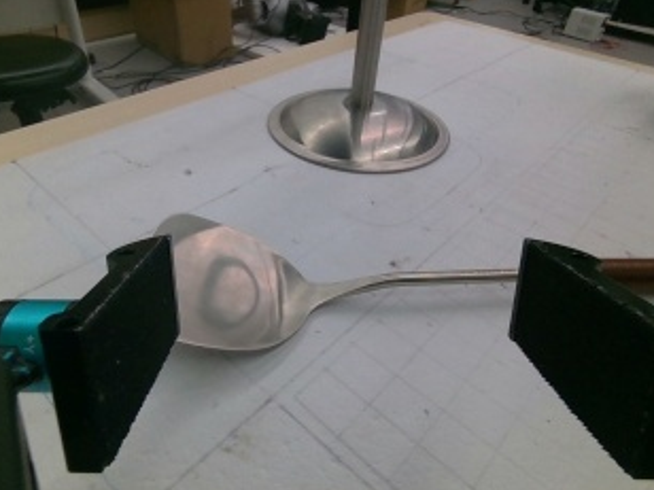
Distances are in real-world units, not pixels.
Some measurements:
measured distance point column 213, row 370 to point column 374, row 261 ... 10.8 cm
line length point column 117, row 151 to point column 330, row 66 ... 25.7 cm
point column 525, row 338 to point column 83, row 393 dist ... 8.7 cm
